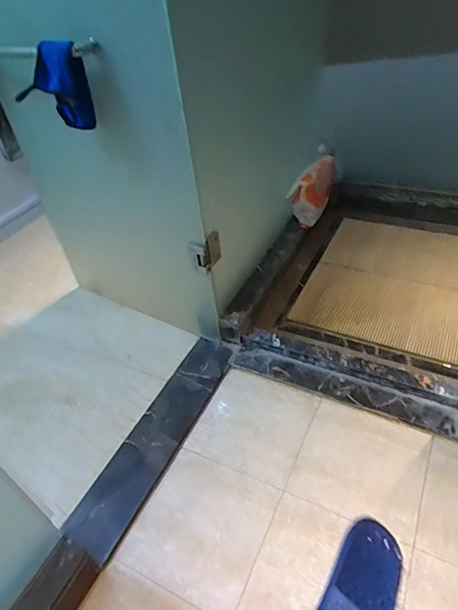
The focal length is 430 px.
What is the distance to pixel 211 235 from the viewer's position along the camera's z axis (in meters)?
1.156

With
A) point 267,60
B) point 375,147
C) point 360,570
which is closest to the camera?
point 360,570

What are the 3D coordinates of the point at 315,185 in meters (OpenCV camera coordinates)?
(0.325, -0.453, 1.611)

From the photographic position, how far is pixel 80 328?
1.445m

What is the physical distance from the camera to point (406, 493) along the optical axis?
0.976 metres

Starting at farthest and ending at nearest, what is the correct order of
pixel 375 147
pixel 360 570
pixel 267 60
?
pixel 375 147 > pixel 267 60 > pixel 360 570

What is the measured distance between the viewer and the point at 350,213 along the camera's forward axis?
1.867 m

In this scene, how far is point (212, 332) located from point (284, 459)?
46.9 cm

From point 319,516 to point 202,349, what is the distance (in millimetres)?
596

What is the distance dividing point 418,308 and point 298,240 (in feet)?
1.641

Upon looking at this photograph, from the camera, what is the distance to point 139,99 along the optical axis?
3.948ft

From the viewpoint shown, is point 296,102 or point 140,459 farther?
point 296,102

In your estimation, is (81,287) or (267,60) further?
(81,287)

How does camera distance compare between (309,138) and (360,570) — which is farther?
(309,138)

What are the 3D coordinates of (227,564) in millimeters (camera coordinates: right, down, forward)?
(-3, 556, 913)

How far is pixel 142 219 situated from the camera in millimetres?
1594

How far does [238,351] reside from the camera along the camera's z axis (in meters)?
1.335

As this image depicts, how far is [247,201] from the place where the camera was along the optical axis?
1.281 meters

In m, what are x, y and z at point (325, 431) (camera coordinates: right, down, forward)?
(0.251, 0.331, 1.117)

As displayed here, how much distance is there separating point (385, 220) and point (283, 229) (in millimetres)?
509

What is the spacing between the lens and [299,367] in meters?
1.270

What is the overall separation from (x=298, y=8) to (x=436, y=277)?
0.960 metres

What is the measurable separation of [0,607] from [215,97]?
1.139 meters
